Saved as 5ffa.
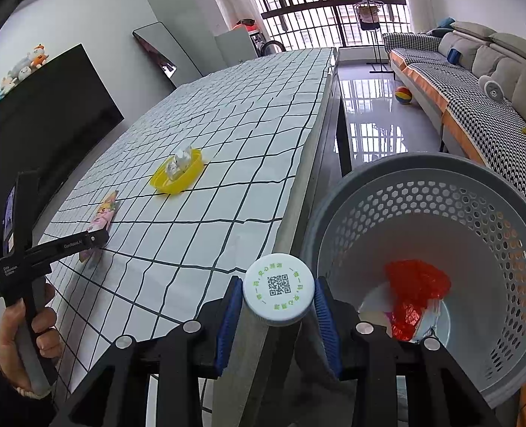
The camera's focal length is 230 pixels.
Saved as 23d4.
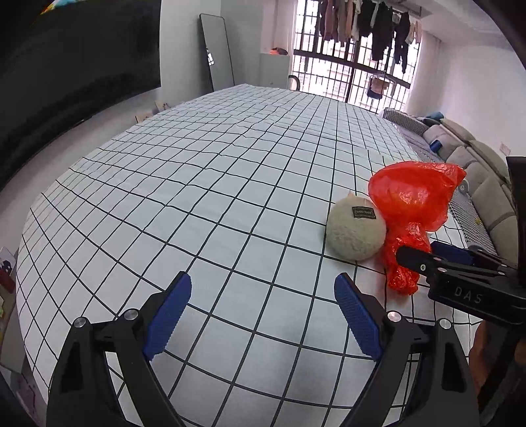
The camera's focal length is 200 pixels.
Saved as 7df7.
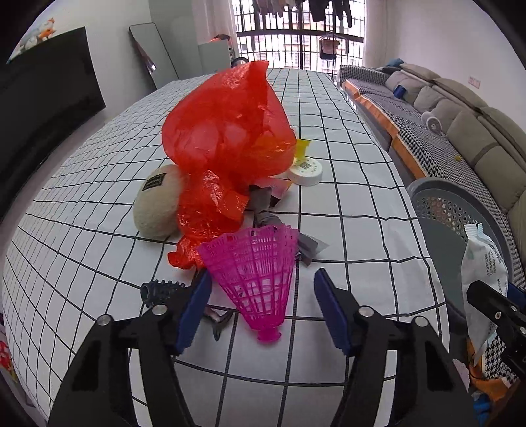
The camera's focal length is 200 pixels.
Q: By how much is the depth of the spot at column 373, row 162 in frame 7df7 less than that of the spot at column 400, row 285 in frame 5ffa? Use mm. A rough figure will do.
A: 60 millimetres
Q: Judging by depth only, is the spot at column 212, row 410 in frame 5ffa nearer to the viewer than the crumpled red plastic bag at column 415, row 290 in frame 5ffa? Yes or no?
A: Yes
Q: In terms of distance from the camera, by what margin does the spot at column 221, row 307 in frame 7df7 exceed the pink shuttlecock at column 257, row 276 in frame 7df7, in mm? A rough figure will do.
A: Approximately 30 millimetres
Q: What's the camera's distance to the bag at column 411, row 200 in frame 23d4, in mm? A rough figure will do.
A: Approximately 159 millimetres
